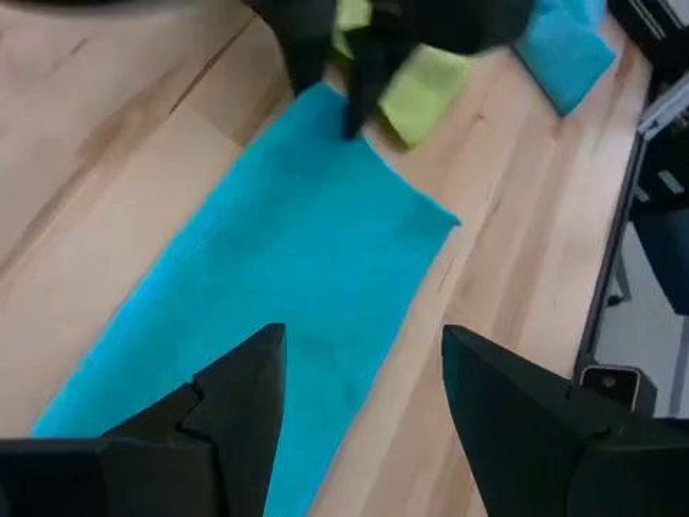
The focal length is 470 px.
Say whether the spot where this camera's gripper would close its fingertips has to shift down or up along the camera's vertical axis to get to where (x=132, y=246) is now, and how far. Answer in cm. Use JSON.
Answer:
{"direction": "up", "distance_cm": 2.6}

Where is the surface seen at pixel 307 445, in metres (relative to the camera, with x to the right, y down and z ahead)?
(-0.021, 0.106, 0.260)

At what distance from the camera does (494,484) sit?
0.082 m

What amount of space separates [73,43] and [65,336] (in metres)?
0.153

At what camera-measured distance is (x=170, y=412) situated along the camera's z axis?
0.207 ft

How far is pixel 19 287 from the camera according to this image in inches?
8.10

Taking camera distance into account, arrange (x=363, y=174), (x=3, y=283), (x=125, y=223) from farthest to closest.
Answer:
(x=363, y=174)
(x=125, y=223)
(x=3, y=283)

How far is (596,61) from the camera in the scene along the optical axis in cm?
42.5

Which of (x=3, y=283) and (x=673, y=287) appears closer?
(x=3, y=283)

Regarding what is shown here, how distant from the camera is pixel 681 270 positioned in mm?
1218

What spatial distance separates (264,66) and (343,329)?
173 mm

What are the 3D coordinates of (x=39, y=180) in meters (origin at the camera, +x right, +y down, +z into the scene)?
(-0.148, -0.038, 0.218)

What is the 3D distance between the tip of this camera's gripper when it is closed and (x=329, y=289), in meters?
0.179

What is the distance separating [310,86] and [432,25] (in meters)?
0.108

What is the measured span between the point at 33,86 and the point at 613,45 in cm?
56.7

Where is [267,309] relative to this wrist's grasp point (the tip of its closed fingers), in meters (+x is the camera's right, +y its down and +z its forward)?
(-0.049, 0.009, 0.154)

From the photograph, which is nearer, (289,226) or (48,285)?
(48,285)

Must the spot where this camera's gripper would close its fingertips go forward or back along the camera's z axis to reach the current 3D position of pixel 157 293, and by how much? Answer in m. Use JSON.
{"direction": "forward", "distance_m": 0.123}

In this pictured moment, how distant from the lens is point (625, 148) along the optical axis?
1.639ft

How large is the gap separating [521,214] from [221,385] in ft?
1.205

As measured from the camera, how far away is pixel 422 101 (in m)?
0.350

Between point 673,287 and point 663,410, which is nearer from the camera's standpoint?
point 673,287

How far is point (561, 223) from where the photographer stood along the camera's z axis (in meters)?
0.421

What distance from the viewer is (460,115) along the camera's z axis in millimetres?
378

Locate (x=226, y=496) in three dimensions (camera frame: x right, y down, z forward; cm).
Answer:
(-1.6, 3.3, 6.2)

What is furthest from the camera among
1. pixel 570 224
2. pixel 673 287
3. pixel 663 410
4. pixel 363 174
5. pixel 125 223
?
pixel 663 410

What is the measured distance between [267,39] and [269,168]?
0.089 meters
